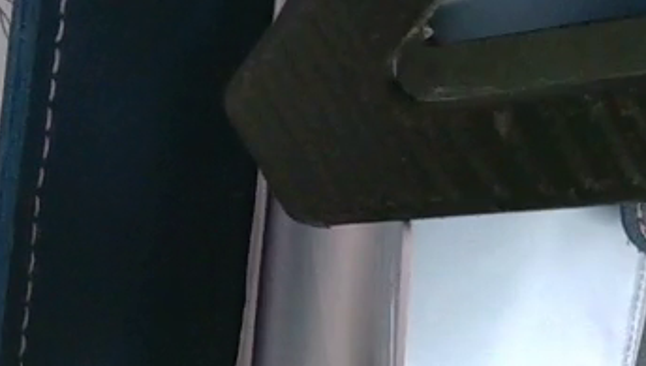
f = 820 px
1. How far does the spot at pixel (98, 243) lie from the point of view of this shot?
~88 mm
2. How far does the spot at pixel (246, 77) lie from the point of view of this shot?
~72 mm
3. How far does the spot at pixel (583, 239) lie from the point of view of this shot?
~146 mm
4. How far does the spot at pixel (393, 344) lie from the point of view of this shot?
~104 mm
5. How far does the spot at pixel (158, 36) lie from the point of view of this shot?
~94 mm
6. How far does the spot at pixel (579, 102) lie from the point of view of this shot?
~63 mm
